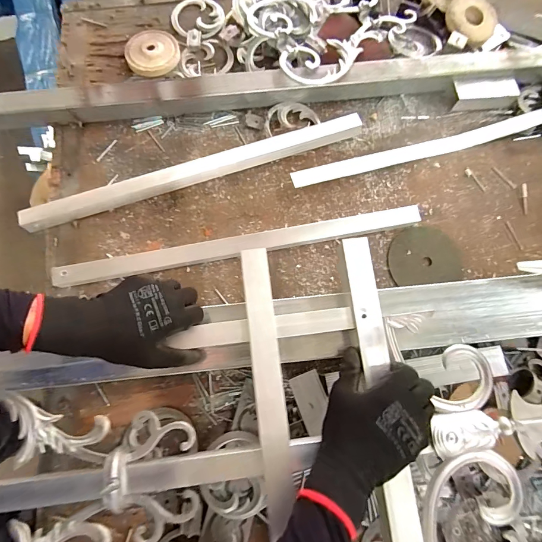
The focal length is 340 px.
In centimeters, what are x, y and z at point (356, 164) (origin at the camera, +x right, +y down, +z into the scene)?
(14.0, -17.6, 56.4)

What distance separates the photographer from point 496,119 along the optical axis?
61.7 cm

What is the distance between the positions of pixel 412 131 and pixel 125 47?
54.1 cm

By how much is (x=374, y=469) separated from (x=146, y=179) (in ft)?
1.57

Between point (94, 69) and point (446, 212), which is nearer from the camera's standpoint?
point (446, 212)

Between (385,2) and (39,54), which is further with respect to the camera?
(39,54)

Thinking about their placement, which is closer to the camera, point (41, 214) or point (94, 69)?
point (41, 214)

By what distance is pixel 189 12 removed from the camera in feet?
2.15

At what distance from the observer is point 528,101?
0.62 metres

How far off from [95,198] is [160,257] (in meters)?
0.13

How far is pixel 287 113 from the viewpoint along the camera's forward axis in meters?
0.60

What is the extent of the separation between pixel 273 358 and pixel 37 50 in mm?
1536

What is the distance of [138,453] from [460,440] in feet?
1.12

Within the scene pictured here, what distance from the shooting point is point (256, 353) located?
14.93 inches

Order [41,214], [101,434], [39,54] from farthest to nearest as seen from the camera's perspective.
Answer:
1. [39,54]
2. [41,214]
3. [101,434]

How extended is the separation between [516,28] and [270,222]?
0.65 metres

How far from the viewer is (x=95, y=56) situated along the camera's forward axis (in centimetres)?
63.1

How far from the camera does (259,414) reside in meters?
0.37

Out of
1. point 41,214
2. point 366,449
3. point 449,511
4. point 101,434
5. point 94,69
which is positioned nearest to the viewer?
point 366,449

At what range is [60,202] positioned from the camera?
51.2 cm

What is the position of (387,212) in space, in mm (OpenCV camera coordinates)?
(178, -90, 524)

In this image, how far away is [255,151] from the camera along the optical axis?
0.54 metres

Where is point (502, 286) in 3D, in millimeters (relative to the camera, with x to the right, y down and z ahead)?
(298, 20, 441)
